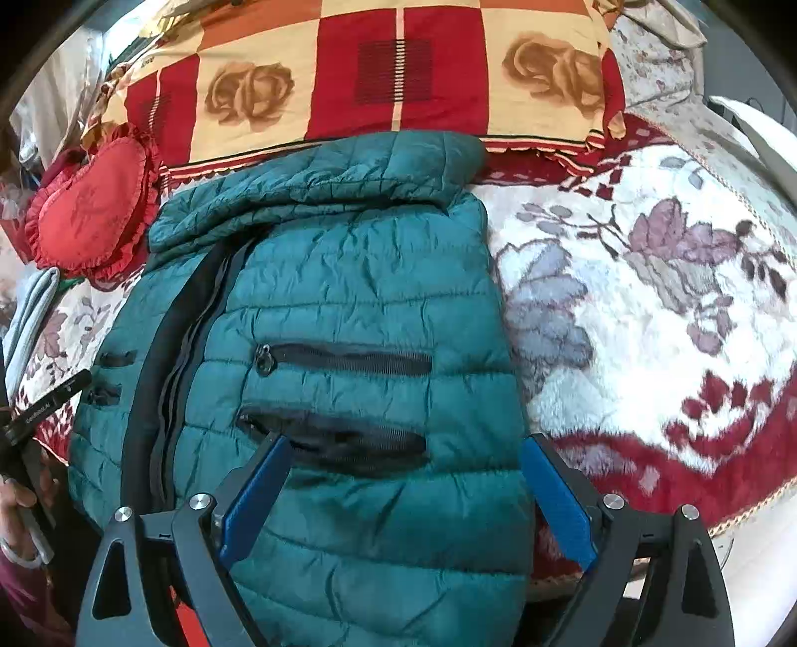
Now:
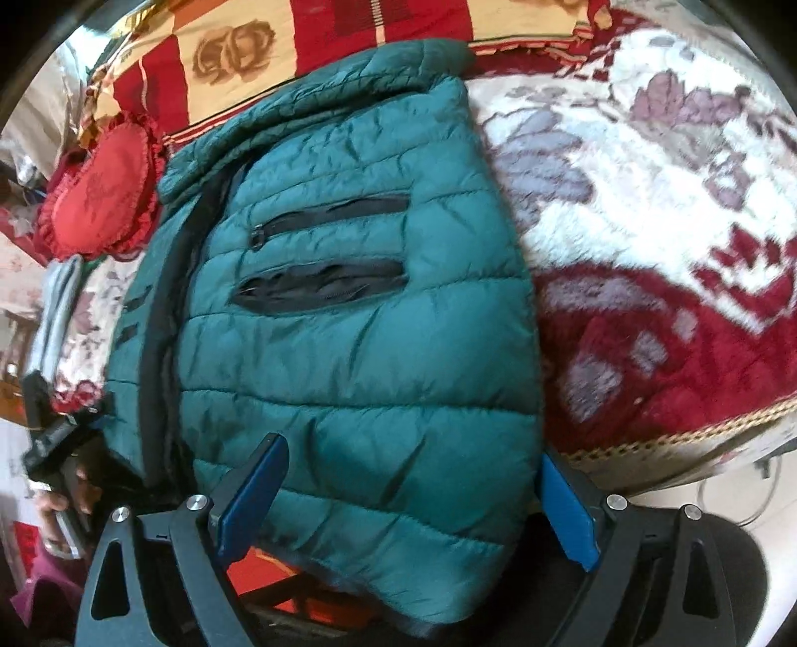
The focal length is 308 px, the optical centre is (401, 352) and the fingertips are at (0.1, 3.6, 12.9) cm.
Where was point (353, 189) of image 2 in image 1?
[374, 336]
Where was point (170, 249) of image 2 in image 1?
[158, 325]
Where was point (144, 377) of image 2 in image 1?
[128, 465]
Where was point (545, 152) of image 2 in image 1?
[554, 305]
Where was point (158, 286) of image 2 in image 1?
[144, 366]
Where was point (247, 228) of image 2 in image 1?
[252, 341]
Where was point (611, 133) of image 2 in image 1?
[612, 276]
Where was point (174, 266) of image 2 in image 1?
[163, 349]
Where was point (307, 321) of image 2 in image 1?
[329, 479]
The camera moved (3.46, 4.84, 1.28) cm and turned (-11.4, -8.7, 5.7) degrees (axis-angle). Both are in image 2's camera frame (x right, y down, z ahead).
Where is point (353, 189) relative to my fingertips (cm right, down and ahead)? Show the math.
Match in image 1: (374, 336)
Lens distortion: too large to triangulate
Depth ≈ 15.2 cm
Right of the camera ≈ -2.6 cm
Down from the camera ≈ -9.1 cm
From the fingertips = (right, down, depth) - fingertips = (-2.6, -9.1, 15.2) - (0.1, 3.6, 12.9) = (-2.7, -12.7, 2.3) cm
Is that point where the fingertips would close? no
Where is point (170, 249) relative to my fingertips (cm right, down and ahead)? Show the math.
Match in image 1: (158, 325)
Lens distortion: too large to triangulate
Depth ≈ 20.7 cm
Right of the camera ≈ -20.8 cm
Down from the camera ≈ -9.3 cm
From the fingertips = (right, down, depth) - fingertips = (-20.8, -9.3, 20.7) - (0.1, 3.6, 12.9) = (-20.9, -12.9, 7.8) cm
Is that point where the fingertips would close? no
